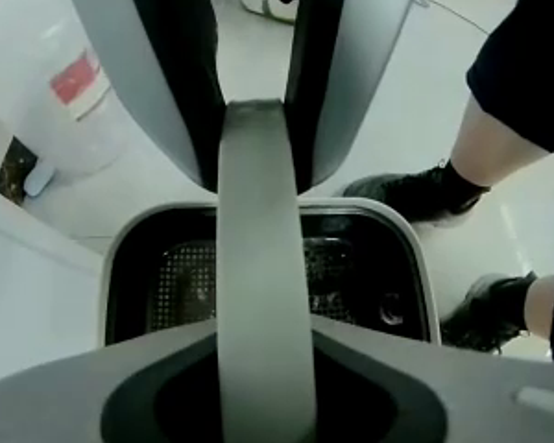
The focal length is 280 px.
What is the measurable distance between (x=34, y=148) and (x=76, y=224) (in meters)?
0.174

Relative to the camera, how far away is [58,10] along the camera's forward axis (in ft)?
0.855

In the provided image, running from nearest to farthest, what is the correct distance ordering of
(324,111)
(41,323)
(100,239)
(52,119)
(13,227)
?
(324,111) < (13,227) < (41,323) < (52,119) < (100,239)

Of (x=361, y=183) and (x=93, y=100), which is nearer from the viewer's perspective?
(x=93, y=100)

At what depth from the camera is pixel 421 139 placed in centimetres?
62.9

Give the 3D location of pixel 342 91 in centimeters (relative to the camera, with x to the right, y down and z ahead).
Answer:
(1.8, -3.4, 6.8)

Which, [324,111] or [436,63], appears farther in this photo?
[436,63]

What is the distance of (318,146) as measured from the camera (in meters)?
0.079

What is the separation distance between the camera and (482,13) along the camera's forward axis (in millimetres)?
930

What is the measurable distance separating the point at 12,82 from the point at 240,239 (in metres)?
0.455

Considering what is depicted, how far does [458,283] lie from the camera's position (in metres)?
0.516

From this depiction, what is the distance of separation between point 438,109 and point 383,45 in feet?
2.572

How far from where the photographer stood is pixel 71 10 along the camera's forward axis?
28.0 cm

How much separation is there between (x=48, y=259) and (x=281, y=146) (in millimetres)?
299

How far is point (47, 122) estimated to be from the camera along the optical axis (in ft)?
1.196

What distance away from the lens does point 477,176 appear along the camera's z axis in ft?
1.268

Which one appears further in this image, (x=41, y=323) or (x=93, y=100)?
(x=93, y=100)

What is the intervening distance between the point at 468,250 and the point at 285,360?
622mm

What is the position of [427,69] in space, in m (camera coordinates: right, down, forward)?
(0.480, -0.463, 0.733)

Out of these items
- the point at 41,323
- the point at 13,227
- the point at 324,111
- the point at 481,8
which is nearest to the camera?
the point at 324,111

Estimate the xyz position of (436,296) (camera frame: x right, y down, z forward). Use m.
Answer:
(0.311, 0.153, 0.508)

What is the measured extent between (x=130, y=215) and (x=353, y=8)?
0.554 meters

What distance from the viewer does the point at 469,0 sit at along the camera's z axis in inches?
38.35
